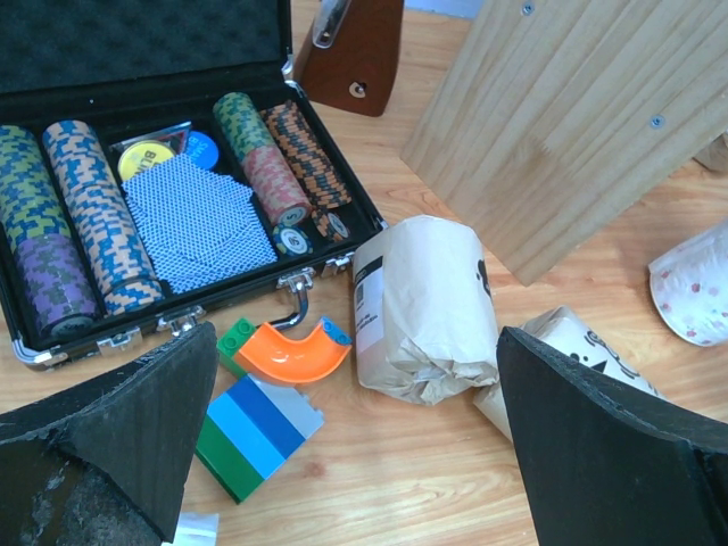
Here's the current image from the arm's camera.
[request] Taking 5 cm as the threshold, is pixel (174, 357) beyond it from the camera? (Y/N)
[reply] Y
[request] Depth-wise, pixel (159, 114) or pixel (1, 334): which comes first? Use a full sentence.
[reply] Checking pixel (159, 114) against pixel (1, 334), the one with less depth is pixel (1, 334).
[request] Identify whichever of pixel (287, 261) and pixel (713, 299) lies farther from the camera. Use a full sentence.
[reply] Of the pair pixel (287, 261) and pixel (713, 299), the one farther out is pixel (713, 299).
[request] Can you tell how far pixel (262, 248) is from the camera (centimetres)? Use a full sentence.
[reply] The camera is separated from pixel (262, 248) by 41.8 cm.
